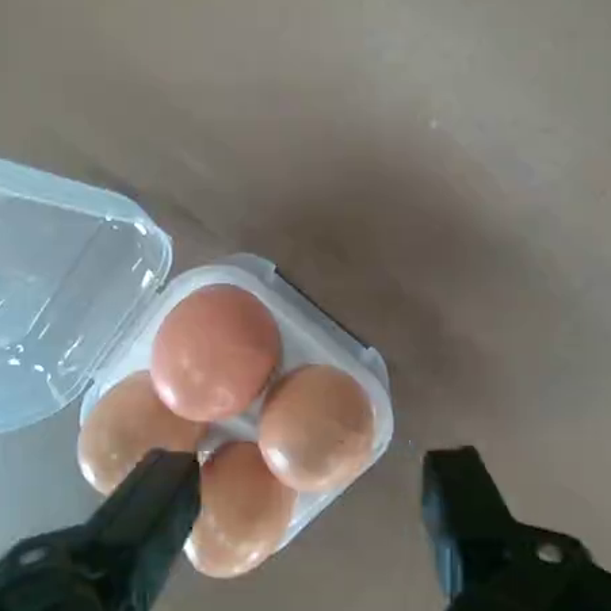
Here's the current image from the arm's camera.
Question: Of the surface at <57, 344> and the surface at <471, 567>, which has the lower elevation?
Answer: The surface at <57, 344>.

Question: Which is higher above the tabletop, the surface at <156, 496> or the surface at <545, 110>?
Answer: The surface at <156, 496>.

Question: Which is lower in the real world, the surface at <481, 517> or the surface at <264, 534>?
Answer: The surface at <264, 534>.

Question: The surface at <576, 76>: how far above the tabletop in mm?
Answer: 0 mm.

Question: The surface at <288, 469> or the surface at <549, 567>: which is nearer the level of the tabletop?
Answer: The surface at <288, 469>.

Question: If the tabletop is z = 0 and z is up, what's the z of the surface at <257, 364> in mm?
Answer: 46 mm.

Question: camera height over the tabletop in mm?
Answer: 210 mm.

